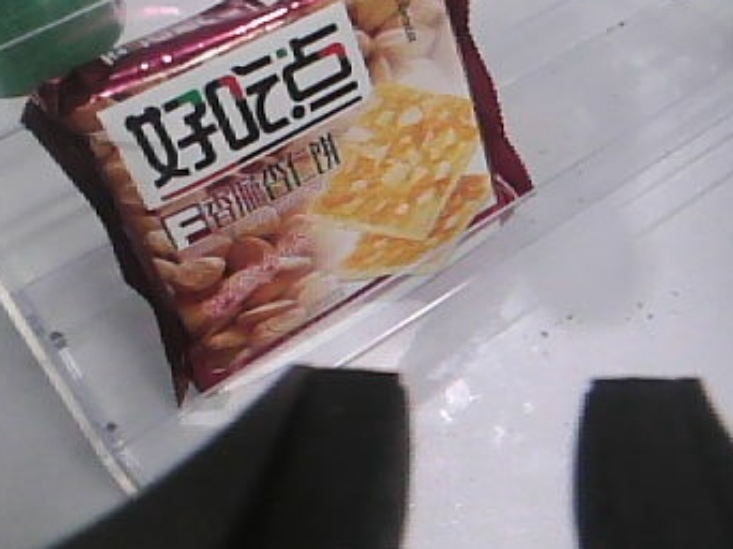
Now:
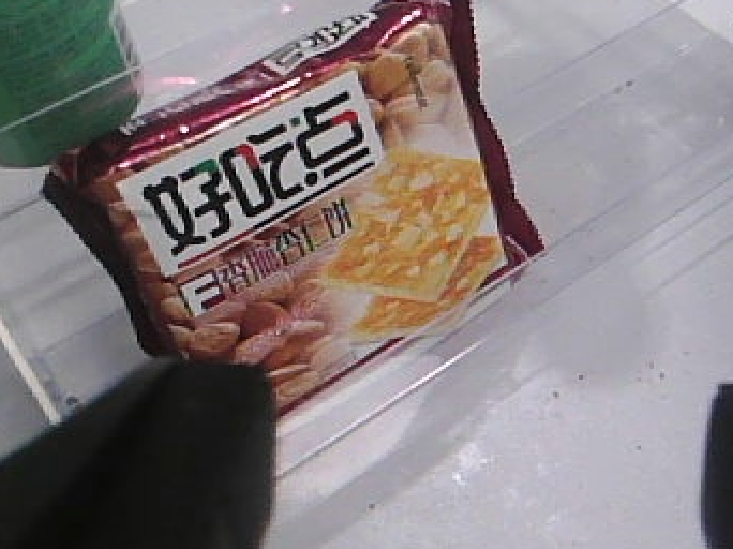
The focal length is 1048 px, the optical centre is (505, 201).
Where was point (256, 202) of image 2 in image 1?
[241, 135]
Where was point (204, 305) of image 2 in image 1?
[189, 239]
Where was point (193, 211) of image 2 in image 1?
[177, 142]
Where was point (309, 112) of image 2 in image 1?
[295, 44]
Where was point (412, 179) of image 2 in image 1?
[401, 114]
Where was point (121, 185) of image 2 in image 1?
[102, 115]
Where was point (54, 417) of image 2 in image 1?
[39, 353]
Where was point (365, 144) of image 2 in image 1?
[353, 78]
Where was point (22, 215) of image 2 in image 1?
[2, 145]
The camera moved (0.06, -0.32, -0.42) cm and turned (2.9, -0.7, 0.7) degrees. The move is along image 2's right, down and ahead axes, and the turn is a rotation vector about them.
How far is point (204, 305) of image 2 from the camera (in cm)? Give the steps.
In image 1: (189, 239)
Lens distortion: small
With the camera's turn undone = (189, 239) rotated by (-2.9, 0.7, -0.7) degrees = (203, 296)
Disparity in y = 296 - 305 = -9 px, too small to triangulate
Depth ≈ 32.8 cm
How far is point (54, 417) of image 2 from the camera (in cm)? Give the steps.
In image 1: (39, 353)
Lens distortion: small
With the camera's turn undone = (39, 353) rotated by (-2.9, 0.7, -0.7) degrees = (52, 412)
Disparity in y = 412 - 417 = -5 px, too small to triangulate
Depth ≈ 36.2 cm
